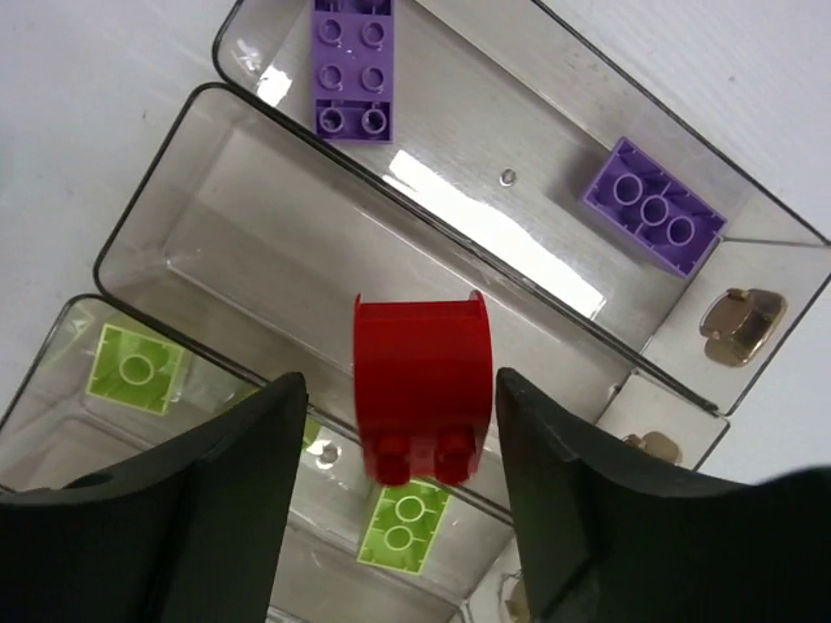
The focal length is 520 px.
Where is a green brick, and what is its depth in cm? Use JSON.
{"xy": [408, 512], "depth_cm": 23.6}
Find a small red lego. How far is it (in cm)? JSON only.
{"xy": [422, 353], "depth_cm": 14.5}
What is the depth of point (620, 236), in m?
0.247
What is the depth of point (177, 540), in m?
0.070
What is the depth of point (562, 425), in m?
0.099
